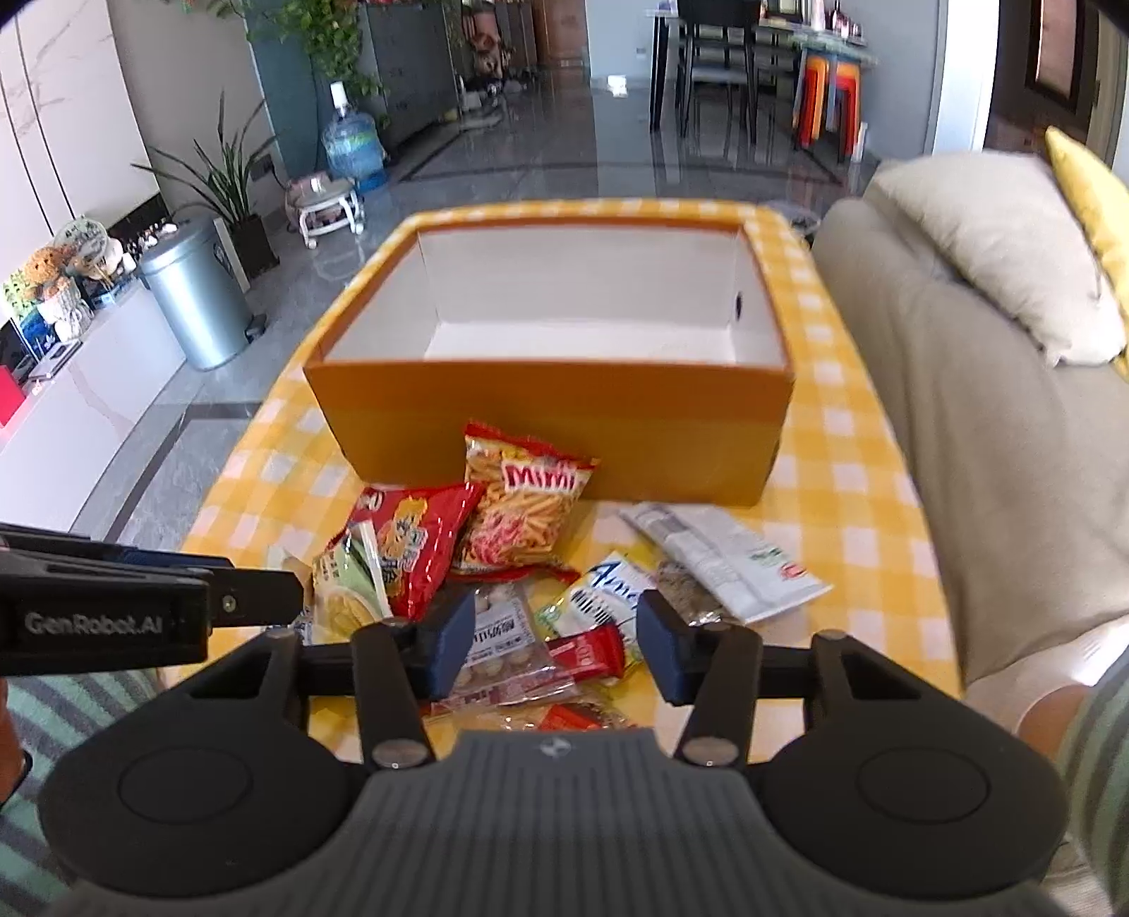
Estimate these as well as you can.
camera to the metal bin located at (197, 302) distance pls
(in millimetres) 1143 mm
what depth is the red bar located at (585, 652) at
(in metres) 0.267 m
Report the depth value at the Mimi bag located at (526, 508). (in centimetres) 29.3 cm
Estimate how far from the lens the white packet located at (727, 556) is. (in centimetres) 27.8 cm
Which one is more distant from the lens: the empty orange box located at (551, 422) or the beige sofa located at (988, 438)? the beige sofa
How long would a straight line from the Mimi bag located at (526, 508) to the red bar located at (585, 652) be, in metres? 0.085 m
